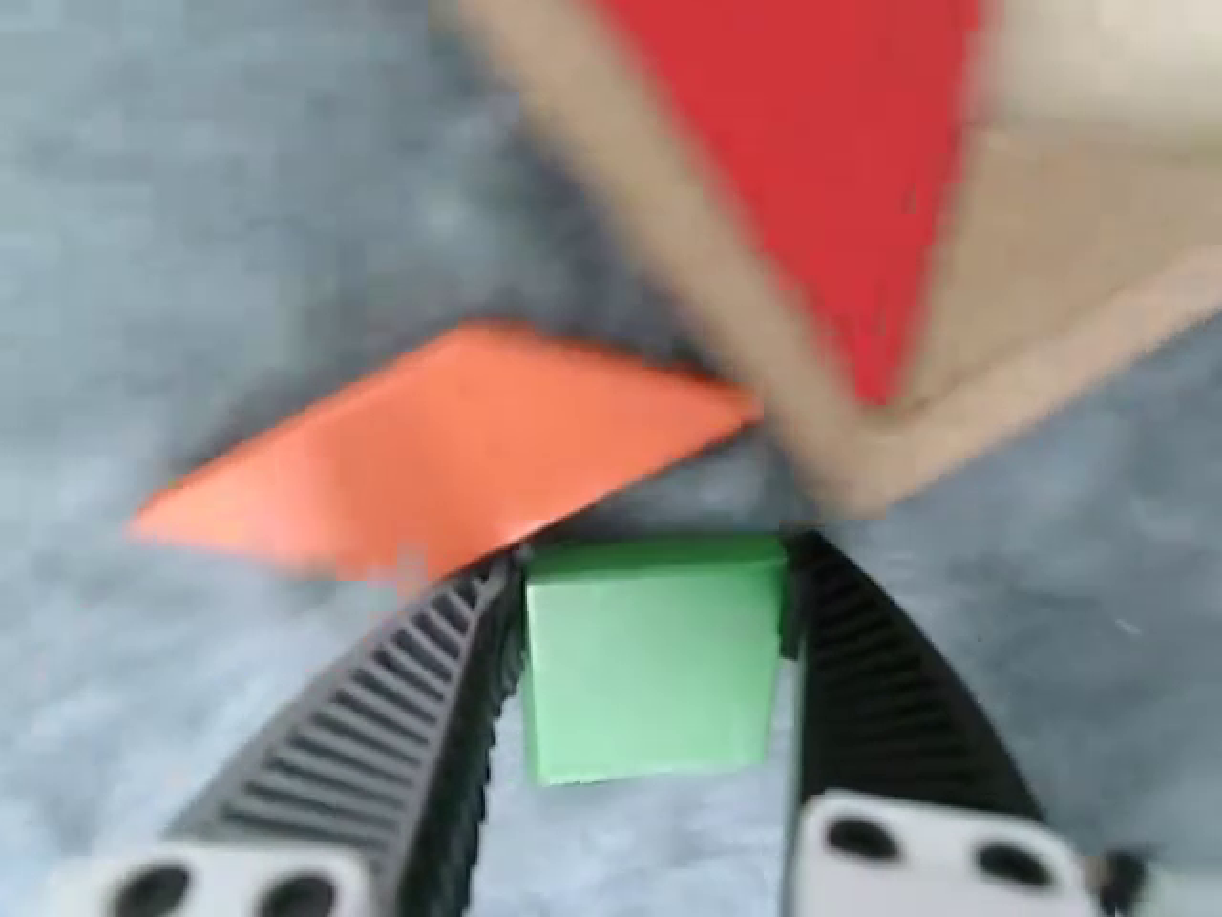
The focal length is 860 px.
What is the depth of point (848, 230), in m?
0.092
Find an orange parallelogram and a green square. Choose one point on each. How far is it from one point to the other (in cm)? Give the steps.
Orange parallelogram: at (449, 449), depth: about 10.3 cm
Green square: at (653, 660), depth: about 11.8 cm
Gap across the image: about 3.8 cm
Depth gap = 11.8 - 10.3 = 1.5 cm
Total distance = sqrt(gap across the image^2 + depth gap^2) = sqrt(3.8^2 + 1.5^2) = 4.1 cm
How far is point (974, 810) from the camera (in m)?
0.078
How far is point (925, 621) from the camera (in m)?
0.128
